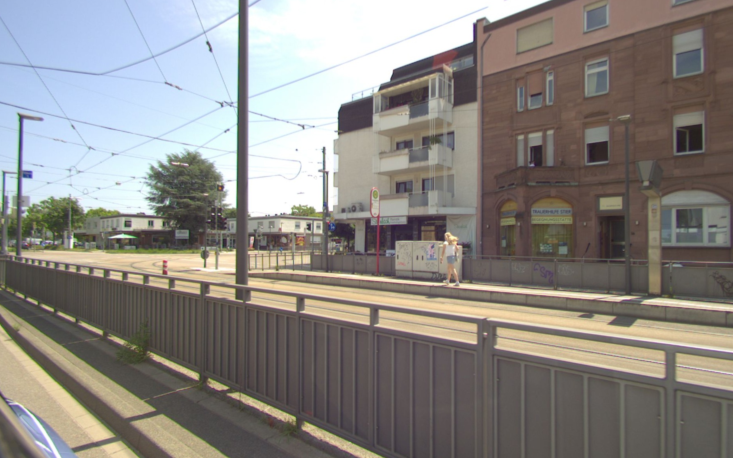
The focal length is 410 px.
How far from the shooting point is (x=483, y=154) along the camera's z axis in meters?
24.5

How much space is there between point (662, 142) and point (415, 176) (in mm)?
13690

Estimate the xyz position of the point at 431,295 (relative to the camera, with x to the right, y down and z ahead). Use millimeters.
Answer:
(1861, 1853, 11727)

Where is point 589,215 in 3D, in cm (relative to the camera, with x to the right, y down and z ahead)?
(1125, -67, 2053)

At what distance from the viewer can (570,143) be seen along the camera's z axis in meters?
21.2

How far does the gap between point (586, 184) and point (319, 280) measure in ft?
47.3

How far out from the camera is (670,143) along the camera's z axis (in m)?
18.4

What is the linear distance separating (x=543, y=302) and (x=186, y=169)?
252 feet

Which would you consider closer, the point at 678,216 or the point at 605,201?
the point at 678,216

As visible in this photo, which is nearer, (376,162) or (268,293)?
(268,293)

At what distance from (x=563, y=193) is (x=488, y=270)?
9.93 metres

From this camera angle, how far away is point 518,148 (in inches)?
917

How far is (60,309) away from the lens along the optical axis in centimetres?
722

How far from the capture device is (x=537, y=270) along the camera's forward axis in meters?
12.7

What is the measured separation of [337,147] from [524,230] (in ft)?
60.8

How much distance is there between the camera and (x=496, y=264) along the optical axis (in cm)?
1364

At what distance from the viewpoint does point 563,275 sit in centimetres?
1225

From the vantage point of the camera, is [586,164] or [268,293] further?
[586,164]

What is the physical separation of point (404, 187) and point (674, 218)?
1534 cm

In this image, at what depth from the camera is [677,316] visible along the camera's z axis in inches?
331

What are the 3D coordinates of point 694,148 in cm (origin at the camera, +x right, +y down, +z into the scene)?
(1431, -342, 1774)

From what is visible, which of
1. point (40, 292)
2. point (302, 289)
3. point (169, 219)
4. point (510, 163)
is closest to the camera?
point (40, 292)

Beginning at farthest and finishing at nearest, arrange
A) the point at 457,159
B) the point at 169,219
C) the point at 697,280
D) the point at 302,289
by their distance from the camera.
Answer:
1. the point at 169,219
2. the point at 457,159
3. the point at 302,289
4. the point at 697,280
